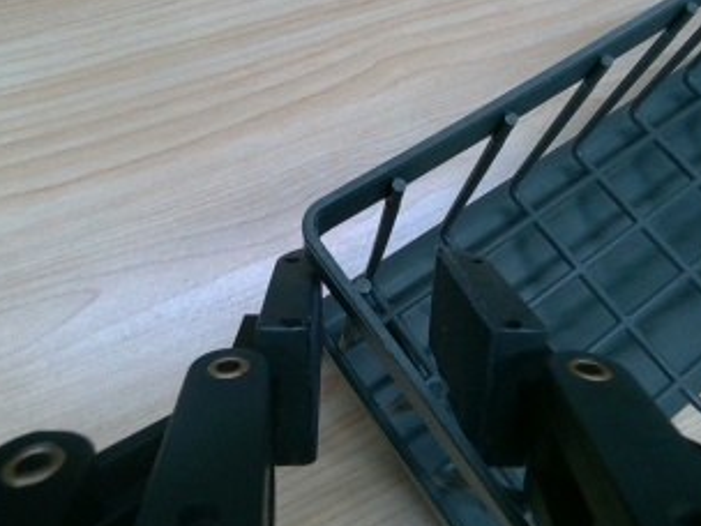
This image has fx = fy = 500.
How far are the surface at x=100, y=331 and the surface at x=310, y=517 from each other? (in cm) Approximately 9.7 cm
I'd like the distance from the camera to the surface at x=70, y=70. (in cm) Approximately 21.1 cm
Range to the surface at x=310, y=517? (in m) Approximately 0.161 m
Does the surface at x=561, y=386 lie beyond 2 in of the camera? Yes
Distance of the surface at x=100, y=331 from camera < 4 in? No
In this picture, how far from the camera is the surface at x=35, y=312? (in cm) Approximately 17.4 cm
